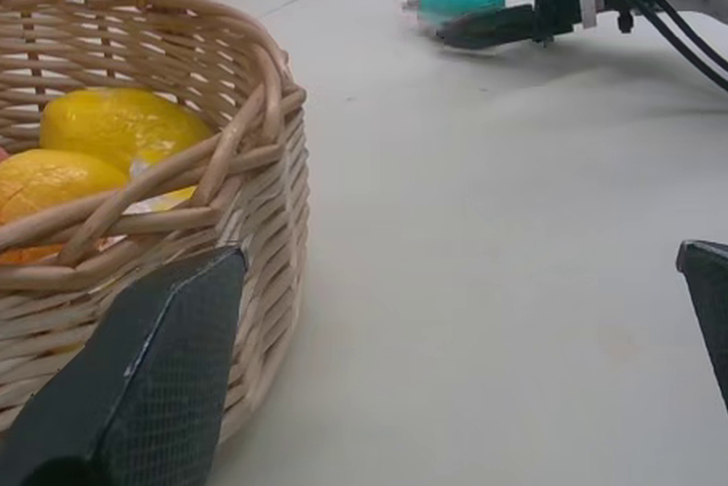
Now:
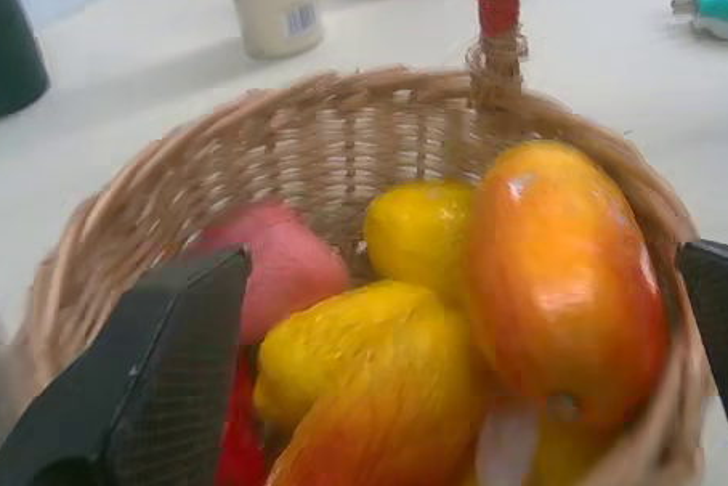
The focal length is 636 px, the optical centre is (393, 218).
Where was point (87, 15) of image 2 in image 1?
out of view
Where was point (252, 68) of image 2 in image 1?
out of view
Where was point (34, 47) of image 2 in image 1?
out of view
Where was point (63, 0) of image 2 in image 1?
out of view
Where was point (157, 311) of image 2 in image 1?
on the gripper
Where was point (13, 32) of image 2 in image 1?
out of view
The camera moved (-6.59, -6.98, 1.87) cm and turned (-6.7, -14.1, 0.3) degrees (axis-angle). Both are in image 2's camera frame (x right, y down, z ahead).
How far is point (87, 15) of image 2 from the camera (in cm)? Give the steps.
Same point in image 1: out of view, so can't triangulate
Estimated depth ≈ 58.6 cm
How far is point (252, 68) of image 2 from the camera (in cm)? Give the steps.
Same point in image 1: out of view, so can't triangulate
Estimated depth ≈ 46.8 cm
